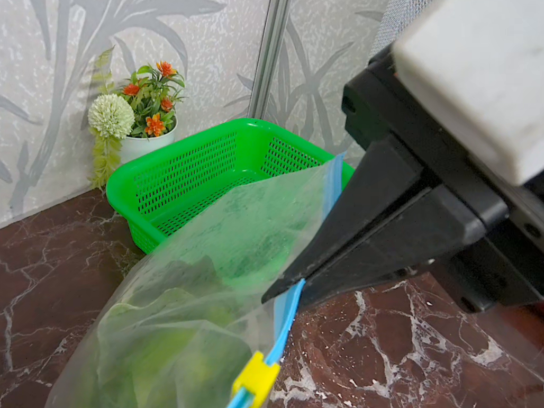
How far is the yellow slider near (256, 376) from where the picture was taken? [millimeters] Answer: Depth: 101 mm.
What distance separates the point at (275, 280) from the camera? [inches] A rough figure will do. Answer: Close to 6 in.
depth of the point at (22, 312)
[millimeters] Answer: About 388 mm.
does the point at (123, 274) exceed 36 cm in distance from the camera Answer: yes
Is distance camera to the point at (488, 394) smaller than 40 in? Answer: yes
